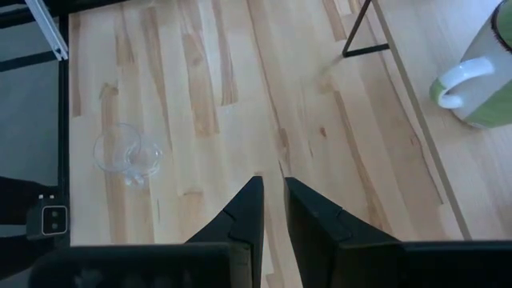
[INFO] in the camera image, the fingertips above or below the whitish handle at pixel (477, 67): below
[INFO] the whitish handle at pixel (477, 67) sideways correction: 18.2 cm to the right
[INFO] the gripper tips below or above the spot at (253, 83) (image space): below
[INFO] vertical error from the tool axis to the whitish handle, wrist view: 3.9 cm up
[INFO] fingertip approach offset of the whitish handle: 13.6 cm
